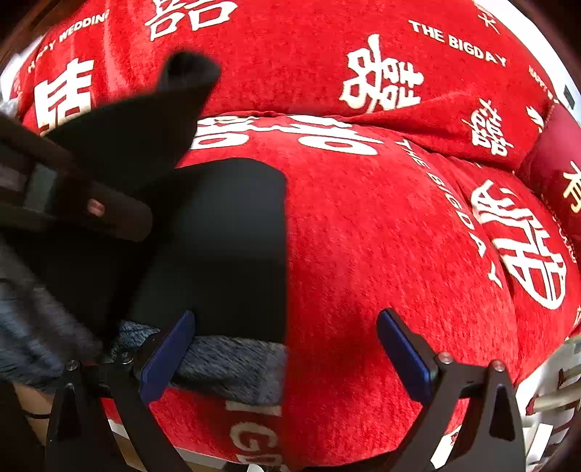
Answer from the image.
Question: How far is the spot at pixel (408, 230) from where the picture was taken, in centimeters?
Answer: I'd say 20.6 centimeters.

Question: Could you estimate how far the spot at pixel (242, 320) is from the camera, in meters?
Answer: Looks like 0.115 meters.

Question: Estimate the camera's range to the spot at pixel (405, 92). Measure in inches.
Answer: Somewhere near 13.3 inches.

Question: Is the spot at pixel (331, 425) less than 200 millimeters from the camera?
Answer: Yes.

